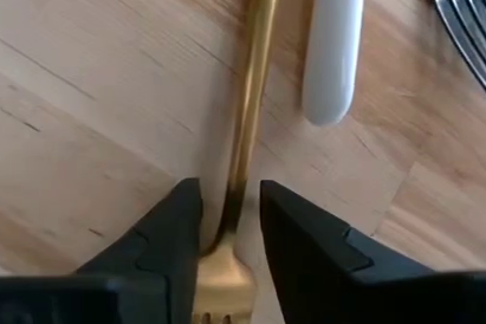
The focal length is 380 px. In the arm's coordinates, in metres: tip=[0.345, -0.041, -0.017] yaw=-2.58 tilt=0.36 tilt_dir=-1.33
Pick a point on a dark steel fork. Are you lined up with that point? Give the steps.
Dark steel fork: pixel (480, 23)
Where the gripper would land: (235, 192)
Gap right in the picture ≈ 0.080 m
Gap up in the picture ≈ 0.051 m
Picture right, in the arm's axes = (cos(yaw), sin(yaw)) = (cos(-2.58), sin(-2.58)) = (-0.846, -0.533)
Picture up, in the arm's axes = (-sin(yaw), cos(yaw)) = (0.533, -0.846)
Move = gap right · picture right + gap up · picture up = 0.080 · (-0.846, -0.533) + 0.051 · (0.533, -0.846) = (-0.040, -0.086) m
New position = tip + move = (0.345, -0.041) + (-0.040, -0.086) = (0.305, -0.127) m
Distance to move = √((-0.040)² + (-0.086)²) = 0.095 m
Lined up (within 0.02 m)? 0.095 ≥ 0.02, so no
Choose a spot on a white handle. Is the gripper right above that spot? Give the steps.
White handle: pixel (332, 23)
Where the gripper would land: (235, 192)
Gap right in the picture ≈ 0.025 m
Gap up in the picture ≈ 0.047 m
Picture right, in the arm's axes = (cos(yaw), sin(yaw)) = (cos(-2.58), sin(-2.58)) = (-0.846, -0.533)
Picture up, in the arm's axes = (-sin(yaw), cos(yaw)) = (0.533, -0.846)
Move = gap right · picture right + gap up · picture up = 0.025 · (-0.846, -0.533) + 0.047 · (0.533, -0.846) = (0.004, -0.053) m
New position = tip + move = (0.345, -0.041) + (0.004, -0.053) = (0.349, -0.094) m
Distance to move = √(0.004² + (-0.053)²) = 0.053 m
Lined up (within 0.02 m)? 0.053 ≥ 0.02, so no
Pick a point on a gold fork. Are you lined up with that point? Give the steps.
Gold fork: pixel (256, 57)
Where the gripper would land: (235, 192)
Gap right in the picture ≈ 0.005 m
Gap up in the picture ≈ 0.038 m
Picture right, in the arm's axes = (cos(yaw), sin(yaw)) = (cos(-2.58), sin(-2.58)) = (-0.846, -0.533)
Picture up, in the arm's axes = (-sin(yaw), cos(yaw)) = (0.533, -0.846)
Move = gap right · picture right + gap up · picture up = 0.005 · (-0.846, -0.533) + 0.038 · (0.533, -0.846) = (0.016, -0.035) m
New position = tip + move = (0.345, -0.041) + (0.016, -0.035) = (0.361, -0.076) m
Distance to move = √(0.016² + (-0.035)²) = 0.038 m
Lined up (within 0.02 m)? 0.038 ≥ 0.02, so no
